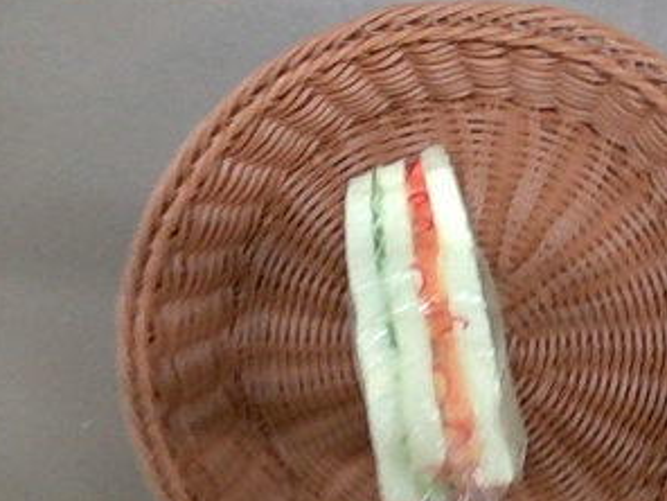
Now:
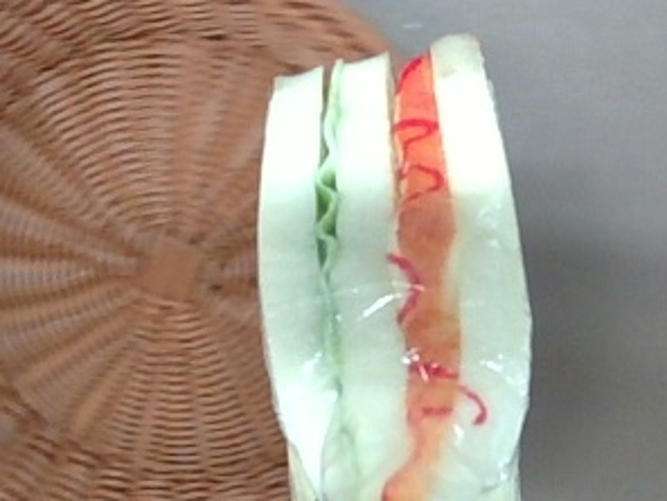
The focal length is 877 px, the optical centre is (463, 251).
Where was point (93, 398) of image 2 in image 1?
[356, 463]
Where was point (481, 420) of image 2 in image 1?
moved
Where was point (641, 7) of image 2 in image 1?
out of view
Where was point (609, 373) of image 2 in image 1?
out of view
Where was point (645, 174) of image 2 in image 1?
out of view
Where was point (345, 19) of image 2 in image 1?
out of view
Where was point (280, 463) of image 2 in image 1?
out of view
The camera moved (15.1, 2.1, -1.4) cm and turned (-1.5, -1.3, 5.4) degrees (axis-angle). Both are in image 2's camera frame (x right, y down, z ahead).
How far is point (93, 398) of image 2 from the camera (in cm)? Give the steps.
In image 1: (356, 463)
Lens distortion: small
With the camera's turn undone = (356, 463) rotated by (1.5, 1.3, -5.4) degrees = (396, 447)
Shift in x = 396 - 93 = 303 px
Pixels from centre = 396 - 463 = -67 px
Depth = (focal length * move right - pixels from centre * move ahead) / shift = (877 * 15.1 - (-67) * (-1.4)) / 303 = (13242.7 - 93.8) / 303 = 13148.9 / 303 = 43.4 cm
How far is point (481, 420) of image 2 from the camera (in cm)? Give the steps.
In image 1: it moved, so can't triangulate
Depth ≈ 13.7 cm
